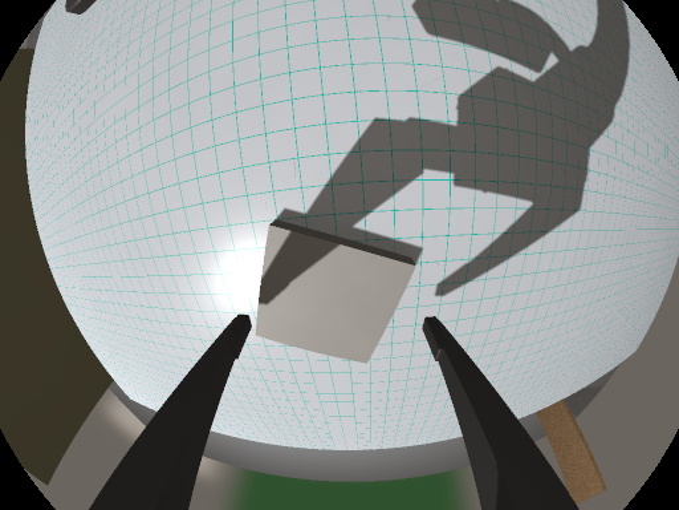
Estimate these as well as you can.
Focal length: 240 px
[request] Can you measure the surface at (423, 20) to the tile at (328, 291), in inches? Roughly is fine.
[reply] 6 inches
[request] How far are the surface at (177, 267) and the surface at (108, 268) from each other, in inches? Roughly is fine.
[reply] 4 inches
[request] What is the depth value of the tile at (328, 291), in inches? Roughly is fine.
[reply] 5 inches
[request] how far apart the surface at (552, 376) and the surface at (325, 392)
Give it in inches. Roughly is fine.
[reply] 10 inches
